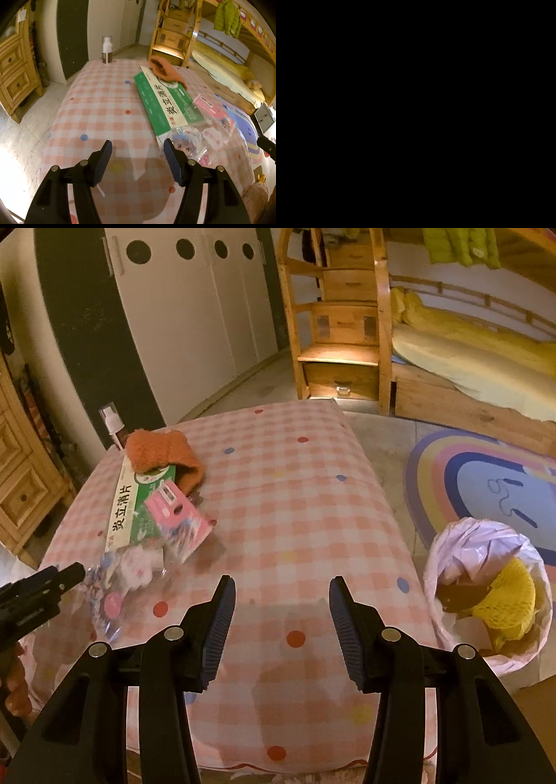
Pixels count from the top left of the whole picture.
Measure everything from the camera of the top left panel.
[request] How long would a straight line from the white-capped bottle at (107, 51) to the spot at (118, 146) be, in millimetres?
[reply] Approximately 283 millimetres.
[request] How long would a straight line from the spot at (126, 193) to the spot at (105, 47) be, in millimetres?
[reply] Approximately 353 millimetres.
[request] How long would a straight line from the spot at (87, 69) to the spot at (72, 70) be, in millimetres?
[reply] Approximately 826 millimetres.
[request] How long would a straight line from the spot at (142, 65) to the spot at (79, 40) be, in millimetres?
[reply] Approximately 908 millimetres.
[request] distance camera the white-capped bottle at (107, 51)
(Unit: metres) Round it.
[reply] That's 0.27 metres.
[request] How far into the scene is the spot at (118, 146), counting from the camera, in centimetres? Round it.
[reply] About 14 centimetres.
